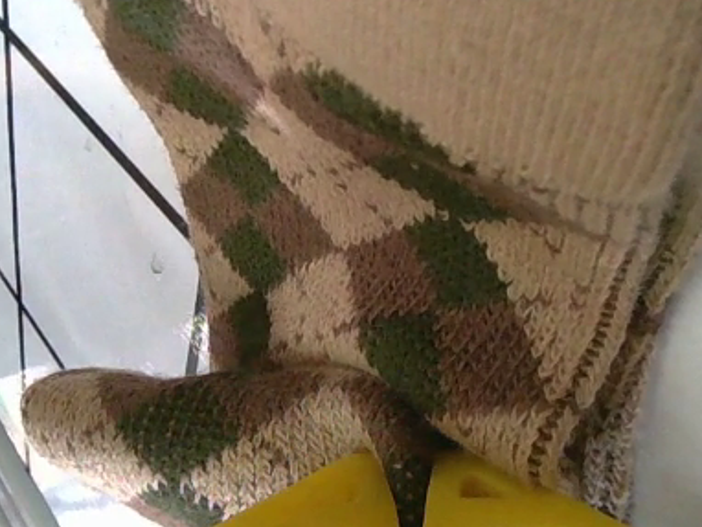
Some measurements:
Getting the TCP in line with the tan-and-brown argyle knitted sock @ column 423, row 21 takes 0 cm right and 6 cm up.
